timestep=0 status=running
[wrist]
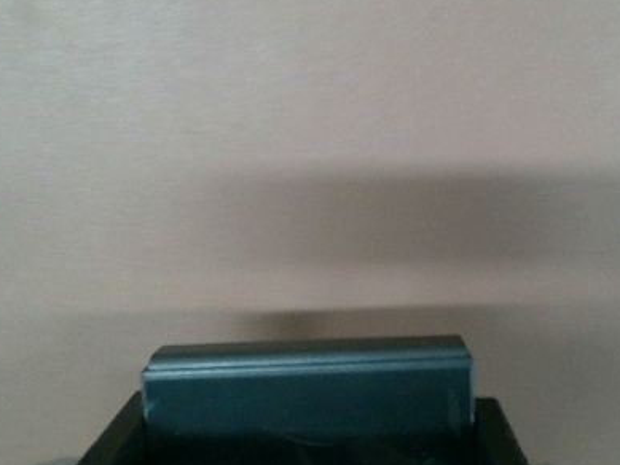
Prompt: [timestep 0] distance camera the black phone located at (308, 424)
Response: 0.138 m

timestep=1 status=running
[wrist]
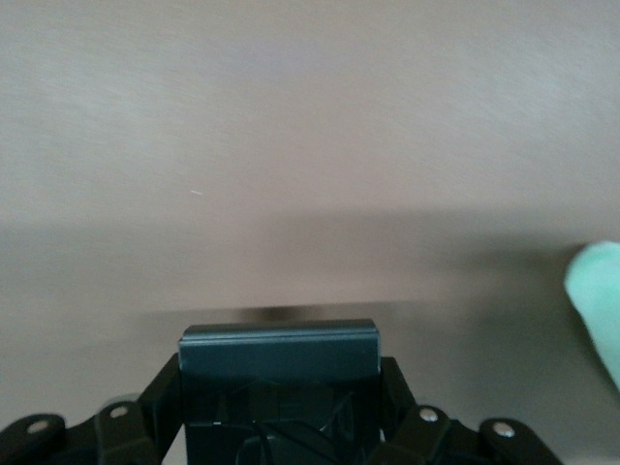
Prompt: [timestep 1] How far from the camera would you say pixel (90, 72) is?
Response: 0.162 m

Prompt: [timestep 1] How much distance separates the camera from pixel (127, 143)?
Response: 0.168 m

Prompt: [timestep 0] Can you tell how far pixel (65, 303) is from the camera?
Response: 0.204 m

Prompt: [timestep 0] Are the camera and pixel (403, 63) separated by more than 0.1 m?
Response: yes

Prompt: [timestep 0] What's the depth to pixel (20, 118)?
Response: 0.194 m

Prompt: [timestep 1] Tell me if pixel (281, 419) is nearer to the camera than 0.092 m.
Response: no

